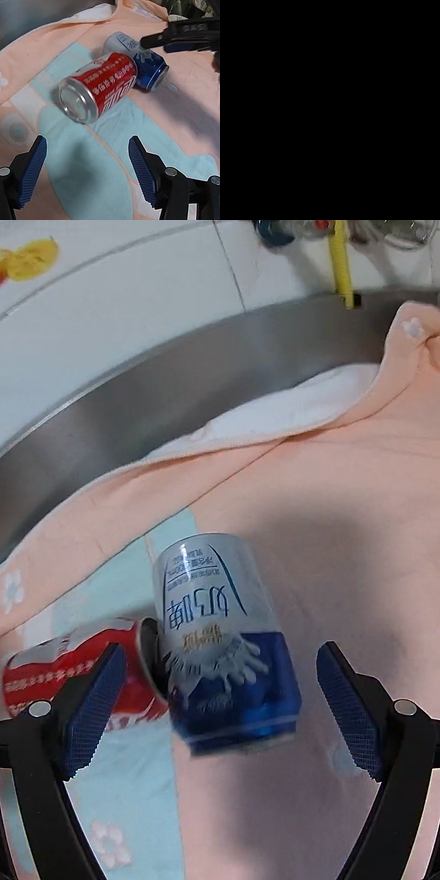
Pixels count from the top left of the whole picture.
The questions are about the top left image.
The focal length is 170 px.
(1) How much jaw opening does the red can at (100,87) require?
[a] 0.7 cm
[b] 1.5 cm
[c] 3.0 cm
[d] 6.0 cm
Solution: [d]
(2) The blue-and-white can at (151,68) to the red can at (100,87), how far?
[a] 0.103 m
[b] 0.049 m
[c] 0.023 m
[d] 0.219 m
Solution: [a]
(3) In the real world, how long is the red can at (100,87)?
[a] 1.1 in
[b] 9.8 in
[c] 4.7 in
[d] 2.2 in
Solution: [c]
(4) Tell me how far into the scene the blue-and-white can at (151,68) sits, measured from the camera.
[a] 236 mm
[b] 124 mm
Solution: [a]
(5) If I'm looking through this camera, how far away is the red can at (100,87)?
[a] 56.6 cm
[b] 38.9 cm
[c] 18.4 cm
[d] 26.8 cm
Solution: [c]
